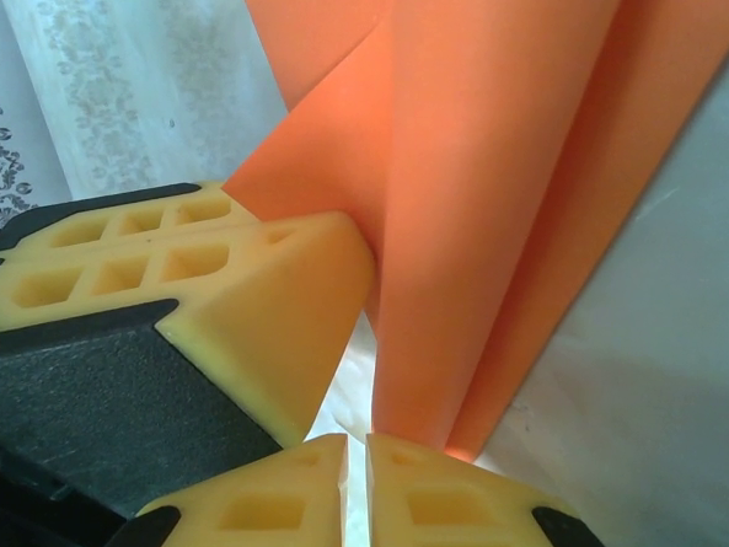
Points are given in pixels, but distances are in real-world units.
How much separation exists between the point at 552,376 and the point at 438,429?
0.031 meters

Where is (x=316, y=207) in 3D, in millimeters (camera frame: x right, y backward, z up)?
(-9, -90, 12)

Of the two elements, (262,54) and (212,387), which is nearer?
(212,387)

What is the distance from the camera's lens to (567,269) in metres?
0.064

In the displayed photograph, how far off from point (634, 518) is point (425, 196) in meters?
0.054

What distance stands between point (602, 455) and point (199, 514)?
0.056 m

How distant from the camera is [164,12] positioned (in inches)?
5.75

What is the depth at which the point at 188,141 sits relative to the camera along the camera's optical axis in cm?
16.6

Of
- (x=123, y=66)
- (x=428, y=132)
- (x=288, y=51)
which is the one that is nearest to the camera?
(x=428, y=132)

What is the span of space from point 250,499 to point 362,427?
64 mm

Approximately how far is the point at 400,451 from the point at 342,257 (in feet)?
0.112

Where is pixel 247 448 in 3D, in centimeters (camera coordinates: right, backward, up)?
(-1.9, -7.7, -2.8)

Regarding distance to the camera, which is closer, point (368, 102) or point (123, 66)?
point (368, 102)

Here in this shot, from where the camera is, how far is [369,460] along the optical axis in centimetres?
8.1

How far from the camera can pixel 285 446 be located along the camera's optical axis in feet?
0.260

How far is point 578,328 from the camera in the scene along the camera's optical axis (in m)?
0.066

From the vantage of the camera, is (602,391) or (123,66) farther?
(123,66)

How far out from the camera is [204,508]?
63 millimetres

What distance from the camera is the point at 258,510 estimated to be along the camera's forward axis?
0.071 m

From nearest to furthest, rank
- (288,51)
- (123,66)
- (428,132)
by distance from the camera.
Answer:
1. (428,132)
2. (288,51)
3. (123,66)

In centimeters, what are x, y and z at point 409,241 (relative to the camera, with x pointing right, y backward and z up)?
(0.7, -7.1, 0.5)

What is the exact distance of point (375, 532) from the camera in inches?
2.39

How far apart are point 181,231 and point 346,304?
0.034m
